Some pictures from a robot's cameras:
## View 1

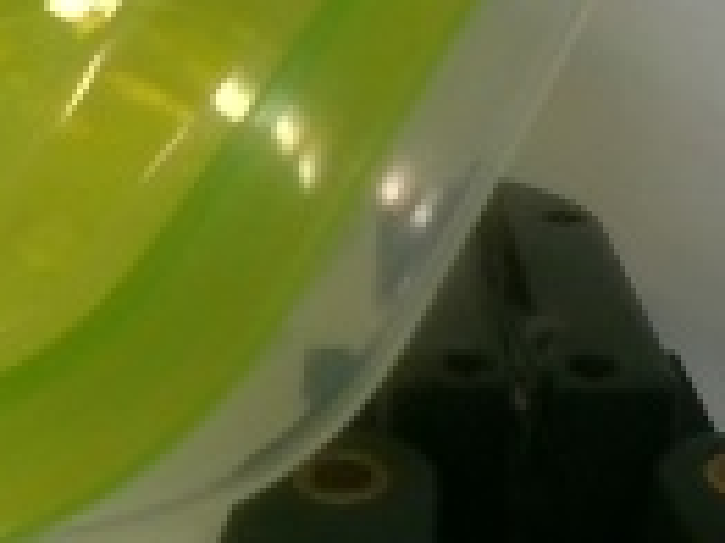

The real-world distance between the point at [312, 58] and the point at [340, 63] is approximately 0.3 cm.
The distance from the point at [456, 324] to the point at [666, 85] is 6.1 cm.
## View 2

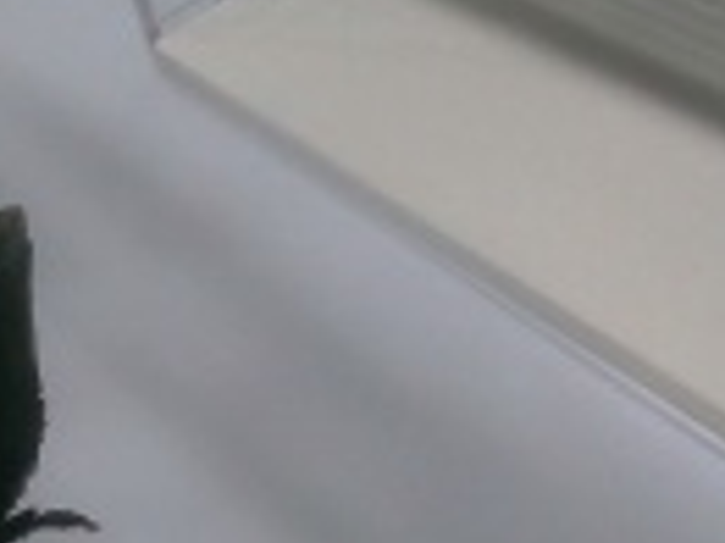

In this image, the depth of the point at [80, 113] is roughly 39.8 cm.
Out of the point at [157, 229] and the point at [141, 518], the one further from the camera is the point at [157, 229].
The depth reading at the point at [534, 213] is 32.2 cm.
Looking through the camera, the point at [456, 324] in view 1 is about 8.6 cm away.
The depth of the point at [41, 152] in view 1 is 11.9 cm.
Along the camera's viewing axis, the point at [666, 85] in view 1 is 13.5 cm out.
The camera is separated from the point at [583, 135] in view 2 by 34.0 cm.
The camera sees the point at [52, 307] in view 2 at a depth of 33.7 cm.
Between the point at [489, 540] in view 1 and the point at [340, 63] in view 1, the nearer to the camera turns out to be the point at [489, 540] in view 1.
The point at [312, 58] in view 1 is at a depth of 12.1 cm.
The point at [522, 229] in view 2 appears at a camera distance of 31.8 cm.
